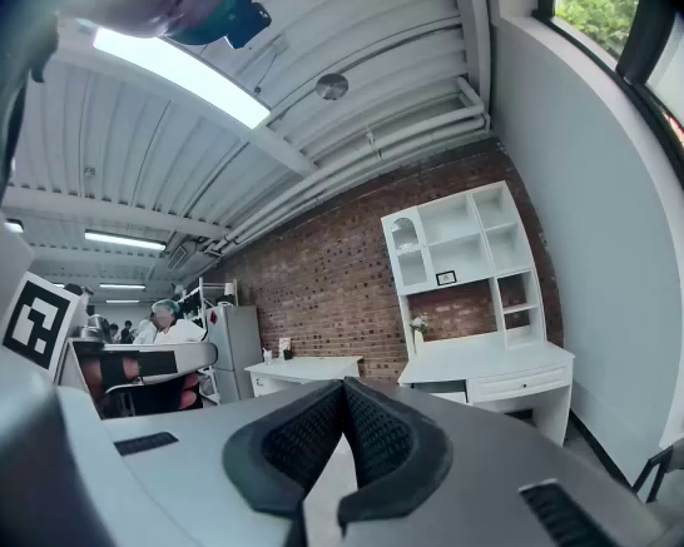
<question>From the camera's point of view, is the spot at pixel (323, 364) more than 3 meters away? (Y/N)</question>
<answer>N</answer>
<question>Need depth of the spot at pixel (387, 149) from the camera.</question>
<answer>approx. 1.49 meters</answer>
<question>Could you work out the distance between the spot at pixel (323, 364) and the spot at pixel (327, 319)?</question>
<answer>approx. 0.49 meters</answer>
